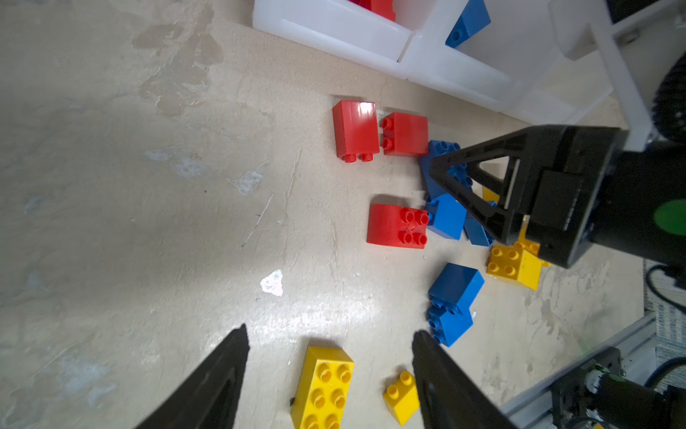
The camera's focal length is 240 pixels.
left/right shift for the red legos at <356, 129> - 22 millimeters to the right
